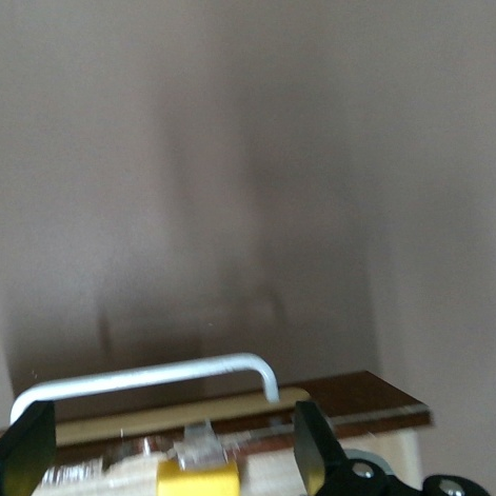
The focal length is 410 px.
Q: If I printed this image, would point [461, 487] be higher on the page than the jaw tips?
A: No.
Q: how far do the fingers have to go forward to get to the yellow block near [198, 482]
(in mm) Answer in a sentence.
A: The forward offset of the yellow block near [198, 482] from the gripper's fingertips along the tool axis is 101 mm.
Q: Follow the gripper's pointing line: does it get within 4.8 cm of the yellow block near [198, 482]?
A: no
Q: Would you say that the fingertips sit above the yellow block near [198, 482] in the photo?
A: Yes.
